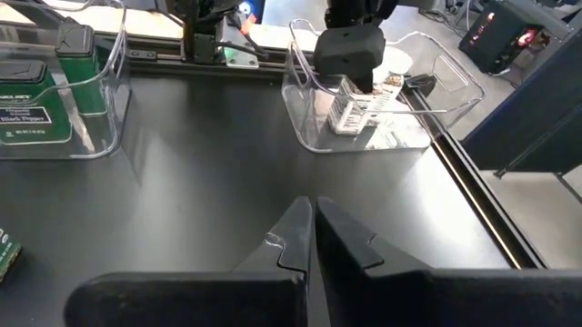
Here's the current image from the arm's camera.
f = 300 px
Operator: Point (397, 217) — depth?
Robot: About 14.3 inches.
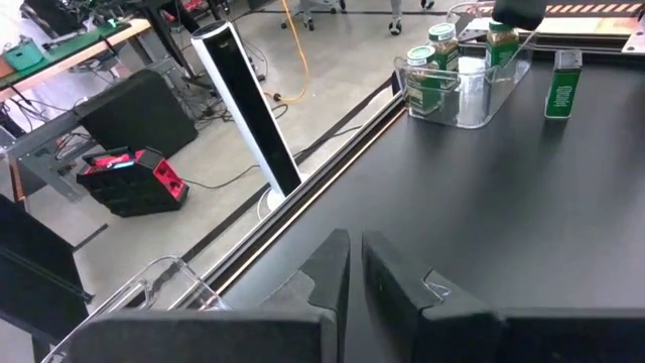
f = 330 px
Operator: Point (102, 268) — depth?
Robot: About 72.6 inches.
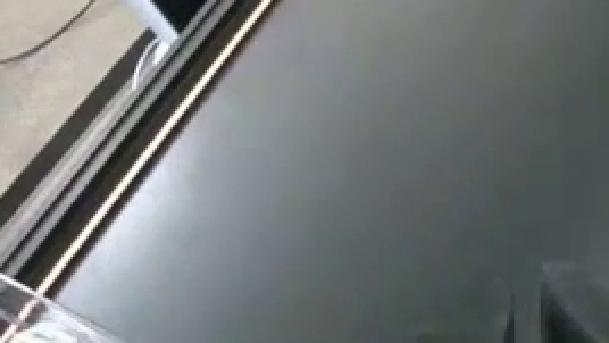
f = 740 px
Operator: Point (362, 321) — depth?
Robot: About 14.4 inches.
